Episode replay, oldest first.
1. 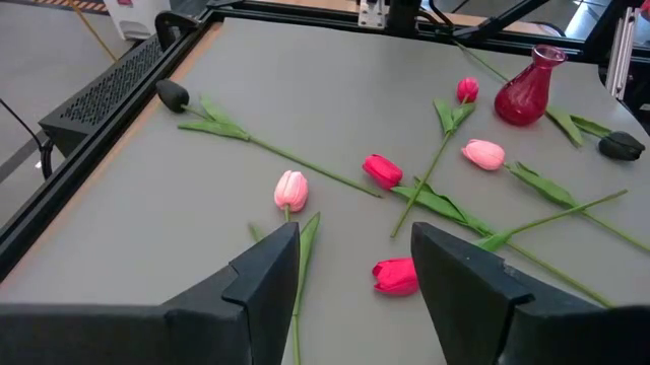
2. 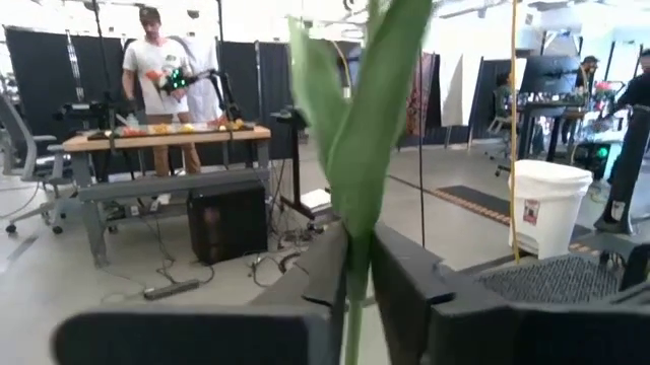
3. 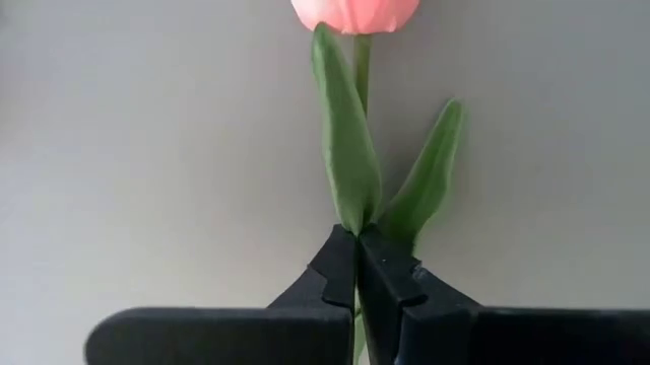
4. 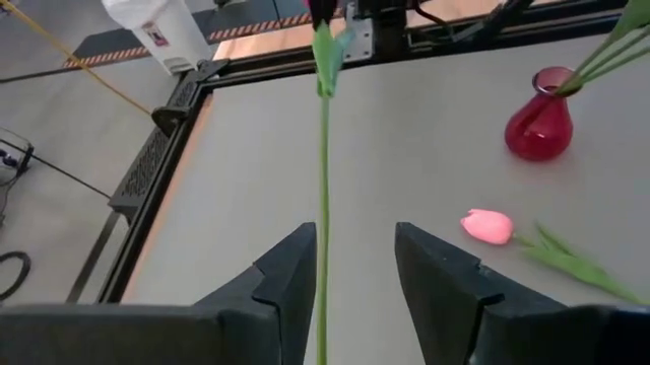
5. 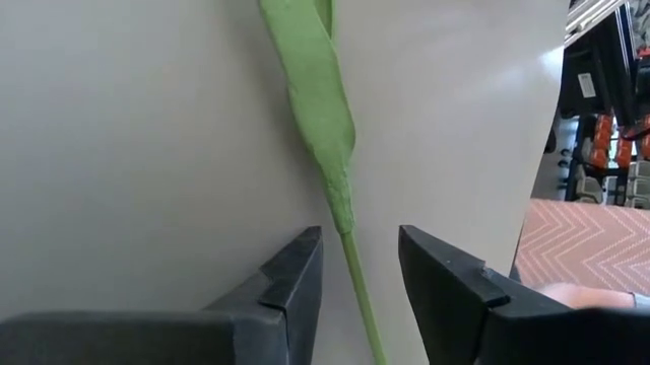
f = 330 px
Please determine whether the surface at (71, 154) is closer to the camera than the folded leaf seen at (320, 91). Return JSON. {"result": true}
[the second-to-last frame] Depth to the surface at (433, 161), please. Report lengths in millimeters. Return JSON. {"result_mm": 415}
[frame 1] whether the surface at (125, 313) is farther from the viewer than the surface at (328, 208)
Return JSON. {"result": false}
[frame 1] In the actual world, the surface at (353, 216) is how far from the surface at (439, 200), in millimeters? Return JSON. {"result_mm": 96}
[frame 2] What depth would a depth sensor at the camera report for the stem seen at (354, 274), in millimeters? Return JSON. {"result_mm": 98}
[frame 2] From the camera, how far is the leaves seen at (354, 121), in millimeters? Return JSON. {"result_mm": 88}
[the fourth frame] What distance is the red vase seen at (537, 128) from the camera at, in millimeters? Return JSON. {"result_mm": 356}
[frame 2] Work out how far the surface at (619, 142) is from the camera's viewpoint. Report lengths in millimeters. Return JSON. {"result_mm": 3667}
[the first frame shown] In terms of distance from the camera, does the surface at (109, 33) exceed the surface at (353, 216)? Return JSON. {"result": true}
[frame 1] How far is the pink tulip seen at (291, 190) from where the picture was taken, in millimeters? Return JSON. {"result_mm": 340}
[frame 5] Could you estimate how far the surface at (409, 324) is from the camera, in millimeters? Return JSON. {"result_mm": 145}
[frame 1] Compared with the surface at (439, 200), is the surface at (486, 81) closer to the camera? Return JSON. {"result": false}
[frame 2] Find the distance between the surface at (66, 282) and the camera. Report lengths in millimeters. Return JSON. {"result_mm": 2056}
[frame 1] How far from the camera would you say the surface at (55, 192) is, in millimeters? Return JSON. {"result_mm": 333}
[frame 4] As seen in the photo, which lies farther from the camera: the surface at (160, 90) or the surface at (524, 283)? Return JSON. {"result": "surface at (160, 90)"}
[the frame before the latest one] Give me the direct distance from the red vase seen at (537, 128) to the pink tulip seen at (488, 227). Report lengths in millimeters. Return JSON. {"result_mm": 127}
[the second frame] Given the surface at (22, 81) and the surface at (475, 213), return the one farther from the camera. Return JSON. {"result": "surface at (22, 81)"}
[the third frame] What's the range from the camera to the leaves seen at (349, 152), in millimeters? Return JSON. {"result_mm": 99}
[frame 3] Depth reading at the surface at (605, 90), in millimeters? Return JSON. {"result_mm": 95}
